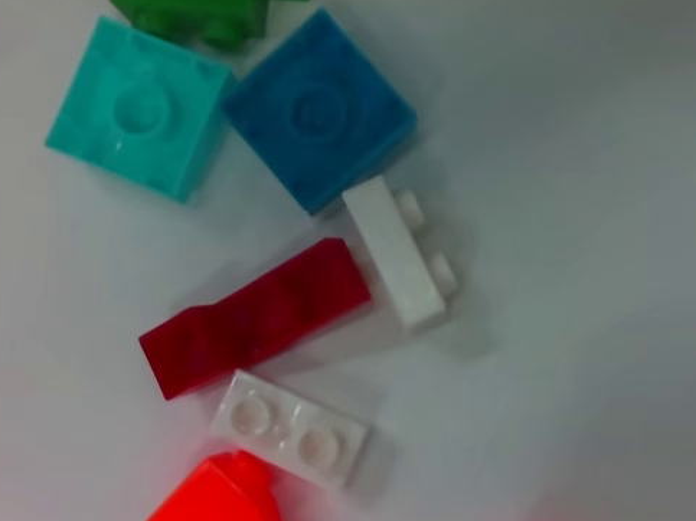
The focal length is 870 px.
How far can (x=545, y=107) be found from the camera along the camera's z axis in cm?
19.4

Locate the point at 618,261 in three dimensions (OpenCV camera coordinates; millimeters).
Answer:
(59, 0, 188)

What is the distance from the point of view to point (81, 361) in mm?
200

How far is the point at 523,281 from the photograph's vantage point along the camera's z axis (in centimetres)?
19.0

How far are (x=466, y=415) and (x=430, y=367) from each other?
13mm

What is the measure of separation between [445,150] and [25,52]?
3.99 inches

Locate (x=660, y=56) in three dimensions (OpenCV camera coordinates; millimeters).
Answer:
(69, -45, 193)

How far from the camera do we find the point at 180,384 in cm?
18.6

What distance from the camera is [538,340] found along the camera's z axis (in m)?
0.188

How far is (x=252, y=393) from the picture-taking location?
185mm

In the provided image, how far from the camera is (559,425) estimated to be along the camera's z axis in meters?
0.185

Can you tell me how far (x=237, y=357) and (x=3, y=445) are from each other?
0.194 feet

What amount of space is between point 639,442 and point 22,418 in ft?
0.446

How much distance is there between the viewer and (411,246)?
17.9 centimetres

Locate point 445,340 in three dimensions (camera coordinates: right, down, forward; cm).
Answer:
(2.2, 1.8, 19.0)

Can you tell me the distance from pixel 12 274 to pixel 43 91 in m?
0.043

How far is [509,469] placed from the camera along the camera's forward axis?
185 millimetres

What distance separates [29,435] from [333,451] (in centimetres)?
7.1
